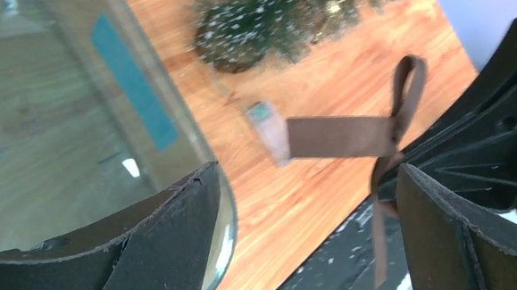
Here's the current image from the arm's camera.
measured fingertip distance to the brown ribbon bow at (323, 137) ... 0.033 meters
